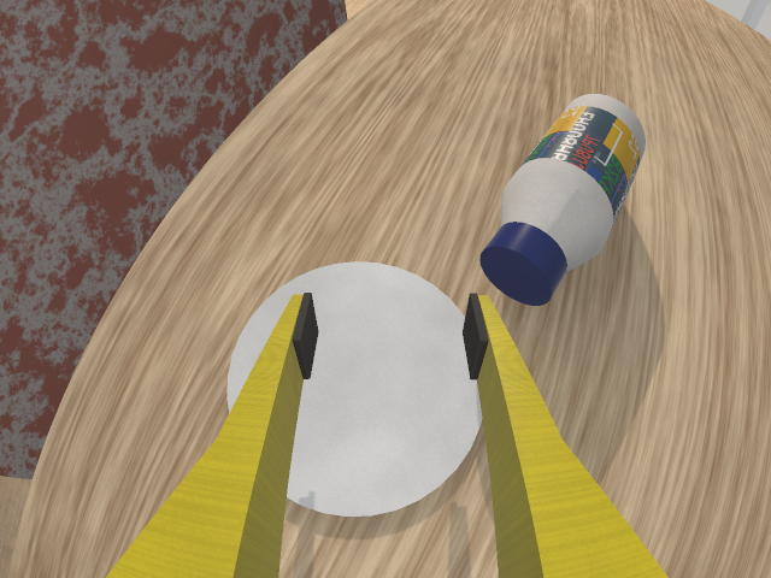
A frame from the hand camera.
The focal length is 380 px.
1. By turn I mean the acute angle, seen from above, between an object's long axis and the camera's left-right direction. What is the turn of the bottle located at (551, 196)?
51 deg.
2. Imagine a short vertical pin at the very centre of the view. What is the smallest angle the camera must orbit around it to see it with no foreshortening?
65 deg.
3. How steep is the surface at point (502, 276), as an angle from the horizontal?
90 deg.
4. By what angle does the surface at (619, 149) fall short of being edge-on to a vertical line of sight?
63 deg.
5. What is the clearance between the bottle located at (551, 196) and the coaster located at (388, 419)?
16 millimeters.
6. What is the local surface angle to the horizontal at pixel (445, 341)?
0 deg.
